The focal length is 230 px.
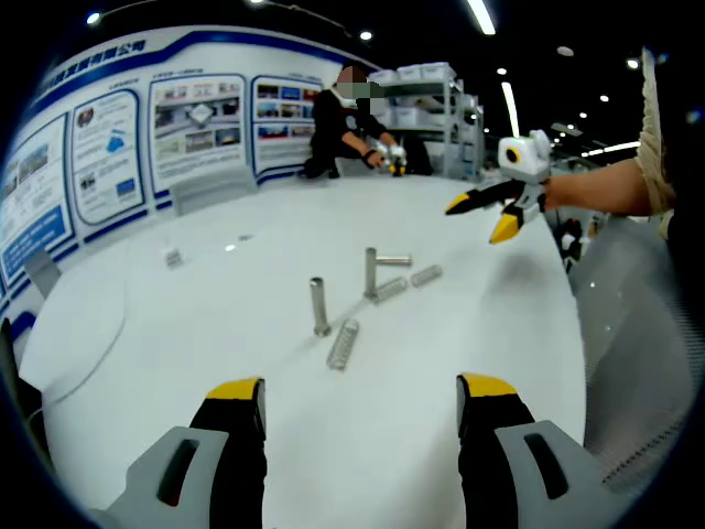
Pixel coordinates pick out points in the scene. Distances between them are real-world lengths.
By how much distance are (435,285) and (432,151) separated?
3065mm

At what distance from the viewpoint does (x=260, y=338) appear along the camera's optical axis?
8.21 inches

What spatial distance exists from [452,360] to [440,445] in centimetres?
8.1

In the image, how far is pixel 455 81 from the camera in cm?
175.9

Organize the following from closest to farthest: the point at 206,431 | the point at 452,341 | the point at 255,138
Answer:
the point at 206,431
the point at 452,341
the point at 255,138

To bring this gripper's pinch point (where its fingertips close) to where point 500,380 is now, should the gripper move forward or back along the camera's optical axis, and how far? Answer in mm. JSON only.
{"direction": "back", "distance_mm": 28}

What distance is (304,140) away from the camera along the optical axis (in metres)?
2.294

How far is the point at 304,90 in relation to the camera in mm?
2004

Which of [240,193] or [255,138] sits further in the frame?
[255,138]

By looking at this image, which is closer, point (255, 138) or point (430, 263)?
point (430, 263)

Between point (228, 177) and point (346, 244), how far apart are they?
85.4 centimetres

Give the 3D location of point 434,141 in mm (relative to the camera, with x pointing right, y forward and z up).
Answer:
(1048, 2682, 1731)

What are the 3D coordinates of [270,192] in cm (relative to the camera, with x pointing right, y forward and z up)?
(-41.0, 101.5, 37.0)

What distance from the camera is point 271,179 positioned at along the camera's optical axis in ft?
7.149

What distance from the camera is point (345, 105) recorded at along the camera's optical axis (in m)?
1.264

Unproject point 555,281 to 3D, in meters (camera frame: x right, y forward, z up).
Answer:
(0.333, 0.285, -0.019)

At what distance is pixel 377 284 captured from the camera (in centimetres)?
29.6

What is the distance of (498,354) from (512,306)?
91mm

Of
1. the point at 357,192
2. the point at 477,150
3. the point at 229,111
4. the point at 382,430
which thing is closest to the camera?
the point at 382,430

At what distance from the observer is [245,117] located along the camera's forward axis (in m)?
1.677

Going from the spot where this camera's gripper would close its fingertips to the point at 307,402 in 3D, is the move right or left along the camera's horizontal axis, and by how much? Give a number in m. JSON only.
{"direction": "left", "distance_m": 0.040}

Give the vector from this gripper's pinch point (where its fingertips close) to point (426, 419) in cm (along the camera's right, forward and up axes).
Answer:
(4.6, 2.0, -4.7)

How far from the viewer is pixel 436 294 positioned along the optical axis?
273 mm

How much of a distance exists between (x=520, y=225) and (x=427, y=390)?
0.226 m

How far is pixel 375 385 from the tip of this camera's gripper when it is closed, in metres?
0.060

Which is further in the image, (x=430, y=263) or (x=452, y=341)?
(x=430, y=263)

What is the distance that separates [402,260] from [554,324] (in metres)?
0.229
